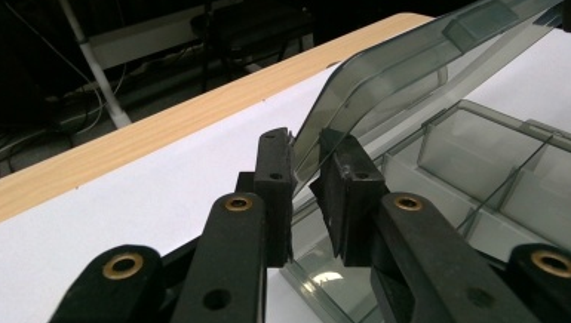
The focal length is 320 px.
estimated depth of the compartment box at (488, 162):
21.1 cm
farther item, the spot at (390, 79) vs the spot at (132, 51):
the spot at (132, 51)
closest between the spot at (107, 169) and the spot at (113, 70):
the spot at (107, 169)
depth to the spot at (399, 301):
6.8 cm
true distance the spot at (390, 79) to the compartment box at (488, 162):
17.0 cm
the spot at (537, 51) z distance from camera:
39.4 cm
est. distance the spot at (107, 169) to the spot at (132, 51):
134.2 cm
